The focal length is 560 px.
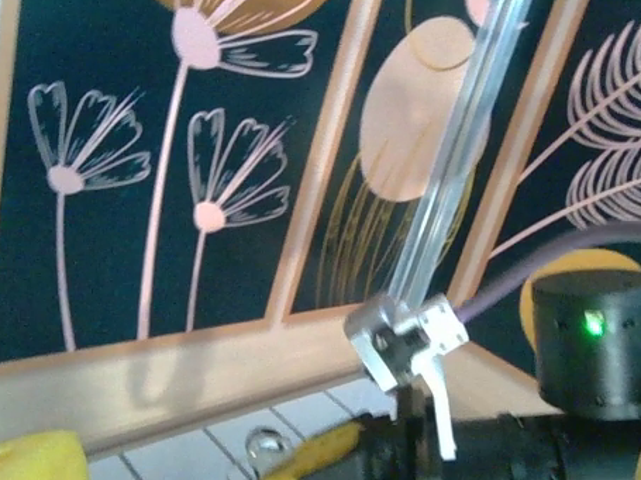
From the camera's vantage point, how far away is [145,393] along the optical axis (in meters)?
0.608

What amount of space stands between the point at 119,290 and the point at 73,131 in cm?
15.8

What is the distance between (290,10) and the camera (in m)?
0.544

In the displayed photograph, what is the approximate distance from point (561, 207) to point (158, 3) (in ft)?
1.790

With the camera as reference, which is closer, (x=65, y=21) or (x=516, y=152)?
(x=65, y=21)

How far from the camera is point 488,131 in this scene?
79.6 centimetres

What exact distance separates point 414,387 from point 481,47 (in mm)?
625

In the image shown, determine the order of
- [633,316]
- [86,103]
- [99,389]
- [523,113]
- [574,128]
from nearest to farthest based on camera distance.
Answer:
[633,316]
[86,103]
[99,389]
[574,128]
[523,113]

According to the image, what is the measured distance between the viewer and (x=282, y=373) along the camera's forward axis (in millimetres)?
766

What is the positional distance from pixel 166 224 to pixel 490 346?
503mm

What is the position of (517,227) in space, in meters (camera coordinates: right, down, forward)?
(0.278, -0.018, 0.770)

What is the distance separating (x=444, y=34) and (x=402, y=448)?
593 mm

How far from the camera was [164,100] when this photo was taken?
492 mm

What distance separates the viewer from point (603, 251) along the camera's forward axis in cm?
69.0

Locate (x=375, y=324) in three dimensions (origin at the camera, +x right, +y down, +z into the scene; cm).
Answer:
(2.7, 4.1, 26.6)

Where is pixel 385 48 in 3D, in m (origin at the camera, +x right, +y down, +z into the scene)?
(0.076, -0.223, 0.654)

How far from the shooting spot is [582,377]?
245 millimetres

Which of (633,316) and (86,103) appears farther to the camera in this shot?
(86,103)

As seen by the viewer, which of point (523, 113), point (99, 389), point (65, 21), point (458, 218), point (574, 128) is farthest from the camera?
point (458, 218)

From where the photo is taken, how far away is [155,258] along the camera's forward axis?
1.805 ft

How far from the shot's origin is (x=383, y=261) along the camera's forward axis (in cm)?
83.2

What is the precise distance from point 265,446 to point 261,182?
353mm

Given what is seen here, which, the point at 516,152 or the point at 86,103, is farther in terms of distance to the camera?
the point at 516,152
